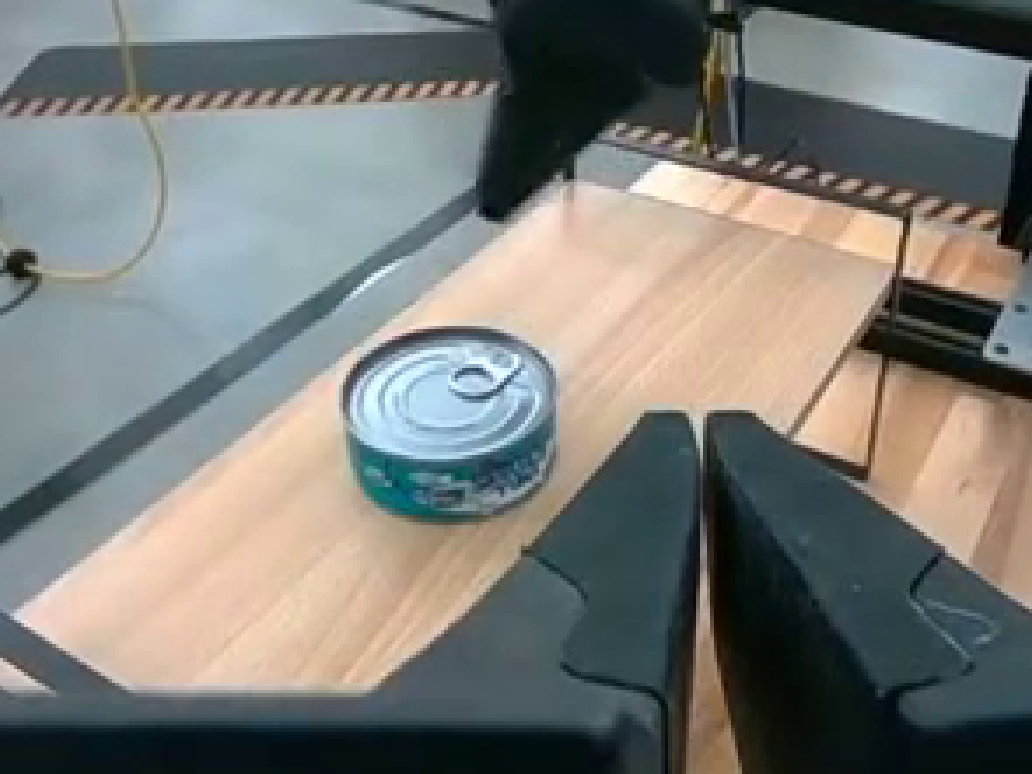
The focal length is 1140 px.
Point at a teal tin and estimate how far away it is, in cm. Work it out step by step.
Position in the image: (453, 390)
Endpoints: (348, 423), (554, 423)
Size in pixels = 554 − 348 = 206 px
True size ≈ 7.9 cm
Distance = focal length × true size / size in pixels = 1140 × 7.9 / 206 = 43.7 cm
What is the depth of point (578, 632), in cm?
6.3
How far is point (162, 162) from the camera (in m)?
2.89
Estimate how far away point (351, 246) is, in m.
2.54
